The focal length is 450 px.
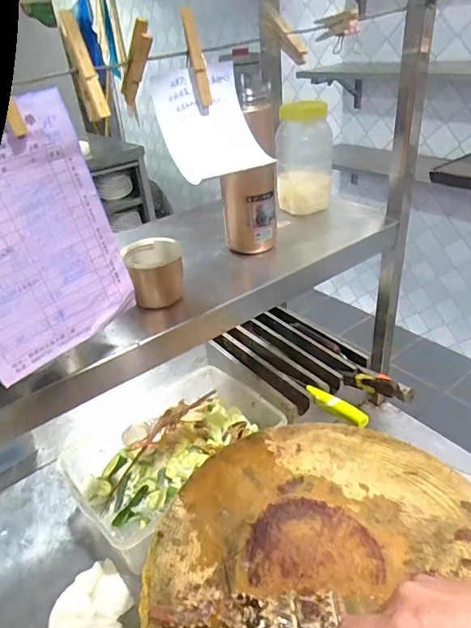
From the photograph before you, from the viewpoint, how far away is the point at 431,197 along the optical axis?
5.790 ft

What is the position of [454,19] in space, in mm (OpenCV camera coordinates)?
(704, -946, 1456)

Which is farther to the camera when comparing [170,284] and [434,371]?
[434,371]

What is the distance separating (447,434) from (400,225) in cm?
141.1

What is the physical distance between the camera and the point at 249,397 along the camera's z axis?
790 mm

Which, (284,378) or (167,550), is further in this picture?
(284,378)

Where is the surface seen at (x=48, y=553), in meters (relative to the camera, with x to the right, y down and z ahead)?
(-0.272, 0.349, 0.661)

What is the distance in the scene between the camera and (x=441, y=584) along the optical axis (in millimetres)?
328

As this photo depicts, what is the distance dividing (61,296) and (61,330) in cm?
3.0

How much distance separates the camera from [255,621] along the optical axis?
39.1 centimetres

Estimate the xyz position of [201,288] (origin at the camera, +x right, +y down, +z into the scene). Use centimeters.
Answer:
(-4.3, -3.2, 56.5)

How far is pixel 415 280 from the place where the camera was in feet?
6.692

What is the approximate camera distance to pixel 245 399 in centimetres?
79.9

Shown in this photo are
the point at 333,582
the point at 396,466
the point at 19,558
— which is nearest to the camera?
the point at 333,582

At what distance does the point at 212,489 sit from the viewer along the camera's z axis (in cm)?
56.1

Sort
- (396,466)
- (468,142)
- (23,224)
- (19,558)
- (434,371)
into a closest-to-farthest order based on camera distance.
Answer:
(23,224)
(396,466)
(19,558)
(468,142)
(434,371)

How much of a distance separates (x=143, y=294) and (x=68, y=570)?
429 mm

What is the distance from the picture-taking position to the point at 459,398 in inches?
72.96

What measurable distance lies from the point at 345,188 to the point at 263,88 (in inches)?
69.17

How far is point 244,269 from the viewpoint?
60.1cm

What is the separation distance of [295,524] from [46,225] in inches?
16.48

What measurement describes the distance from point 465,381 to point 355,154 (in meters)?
1.081

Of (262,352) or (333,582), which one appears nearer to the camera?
(333,582)
